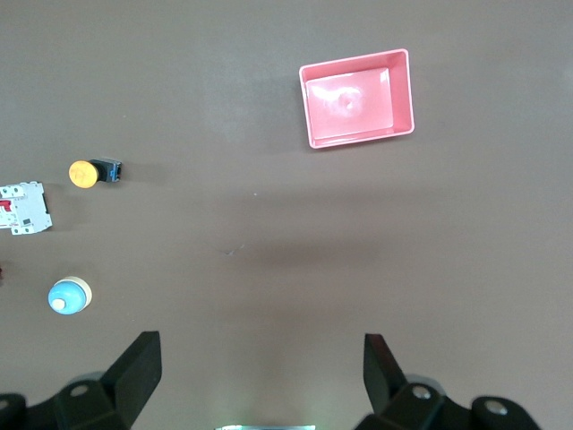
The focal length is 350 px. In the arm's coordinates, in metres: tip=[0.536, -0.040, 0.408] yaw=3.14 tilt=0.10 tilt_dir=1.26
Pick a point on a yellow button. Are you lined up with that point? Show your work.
Yellow button: at (84, 175)
Spot straight below the gripper: (286, 200)
Offset right in the image ≈ -0.281 m
Offset up in the image ≈ 0.054 m
Image right, in the arm's axes = (cos(yaw), sin(yaw)) = (cos(3.14), sin(3.14)) = (-1.000, 0.002)
Image up, in the arm's axes = (-sin(yaw), cos(yaw)) = (-0.002, -1.000)
Move = offset right · image right + offset up · image up = -0.281 · (-1.000, 0.002) + 0.054 · (-0.002, -1.000) = (0.281, -0.055) m
Goal = tip + move = (0.536, -0.040) + (0.281, -0.055) = (0.817, -0.095) m
Length of the move = √(0.281² + (-0.055)²) = 0.286 m
Lined up (within 0.02 m)? 0.286 ≥ 0.02, so no
